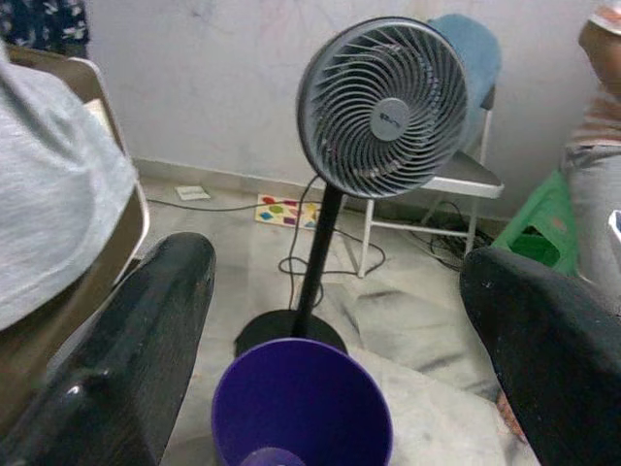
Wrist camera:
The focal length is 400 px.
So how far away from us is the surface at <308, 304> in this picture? approximately 34.7 in
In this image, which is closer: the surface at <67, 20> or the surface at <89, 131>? the surface at <89, 131>
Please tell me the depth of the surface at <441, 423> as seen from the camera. approximately 37.1 in
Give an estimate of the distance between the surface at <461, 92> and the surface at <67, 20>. approximately 38.6 in
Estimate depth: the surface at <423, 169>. approximately 24.4 in
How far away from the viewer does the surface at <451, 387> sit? approximately 40.7 in
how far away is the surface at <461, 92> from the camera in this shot approximately 22.8 in
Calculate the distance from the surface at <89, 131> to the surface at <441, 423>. approximately 37.6 in
